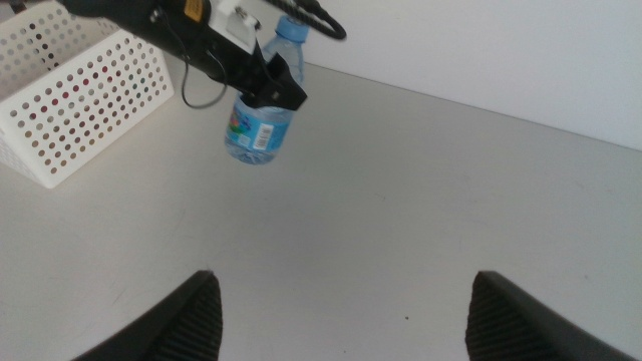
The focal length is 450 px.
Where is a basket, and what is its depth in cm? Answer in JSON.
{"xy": [85, 81], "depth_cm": 57.3}
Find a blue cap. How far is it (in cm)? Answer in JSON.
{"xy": [293, 30], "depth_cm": 42.7}
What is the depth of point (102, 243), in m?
0.541
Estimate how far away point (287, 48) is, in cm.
43.5
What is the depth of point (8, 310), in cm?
48.7
